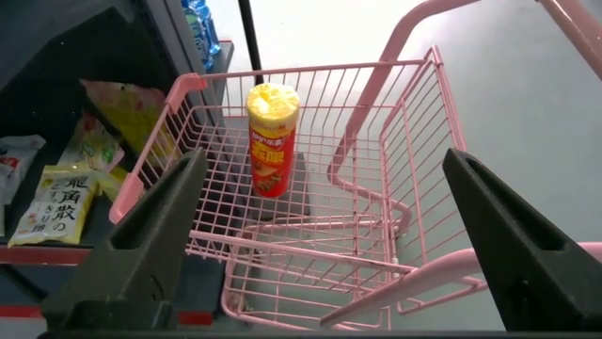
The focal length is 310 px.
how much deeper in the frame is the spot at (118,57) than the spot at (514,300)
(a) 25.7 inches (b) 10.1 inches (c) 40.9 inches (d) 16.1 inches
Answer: d
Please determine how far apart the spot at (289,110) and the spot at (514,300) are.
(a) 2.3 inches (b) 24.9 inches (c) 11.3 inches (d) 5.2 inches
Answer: c
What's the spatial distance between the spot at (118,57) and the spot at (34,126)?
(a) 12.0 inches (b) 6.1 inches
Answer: a
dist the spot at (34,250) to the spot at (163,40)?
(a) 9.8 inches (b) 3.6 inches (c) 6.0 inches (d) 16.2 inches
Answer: d
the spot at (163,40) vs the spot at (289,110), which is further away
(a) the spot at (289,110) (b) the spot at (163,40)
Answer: b
